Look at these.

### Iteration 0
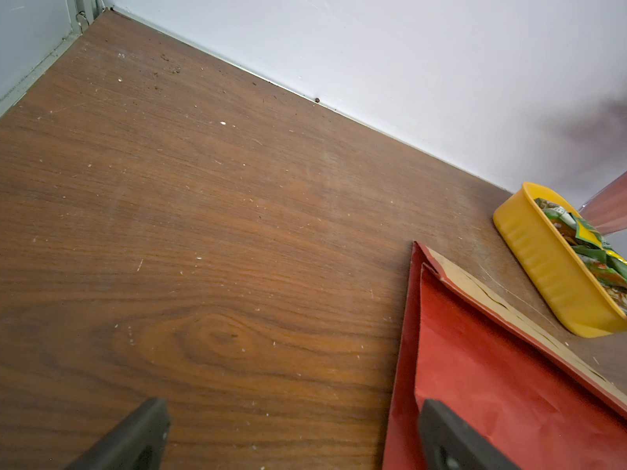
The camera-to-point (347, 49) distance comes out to 0.43 metres.
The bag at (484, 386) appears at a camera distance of 0.24 metres.
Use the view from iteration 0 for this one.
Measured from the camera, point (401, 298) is 0.28 metres away.

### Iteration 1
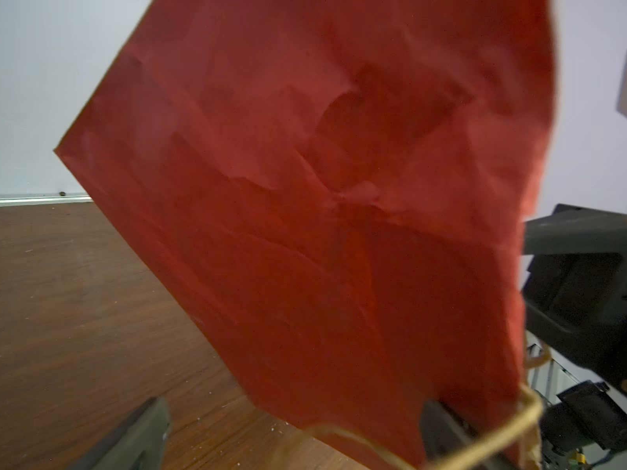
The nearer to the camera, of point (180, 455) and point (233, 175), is point (233, 175).
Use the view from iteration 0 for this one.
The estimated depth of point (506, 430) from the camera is 0.23 metres.
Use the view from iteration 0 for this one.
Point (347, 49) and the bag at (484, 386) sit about 0.45 metres from each other.
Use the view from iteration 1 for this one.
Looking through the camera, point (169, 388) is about 0.28 metres away.
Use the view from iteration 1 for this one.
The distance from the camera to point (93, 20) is 0.35 metres.
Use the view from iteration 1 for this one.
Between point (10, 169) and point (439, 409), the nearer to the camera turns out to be point (439, 409).
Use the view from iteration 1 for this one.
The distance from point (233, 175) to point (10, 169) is 0.52 metres.
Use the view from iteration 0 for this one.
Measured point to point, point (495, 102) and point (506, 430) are 0.51 metres apart.
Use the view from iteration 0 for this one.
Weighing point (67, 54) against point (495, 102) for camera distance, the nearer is point (67, 54).
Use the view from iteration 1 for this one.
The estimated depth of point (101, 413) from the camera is 0.24 metres.
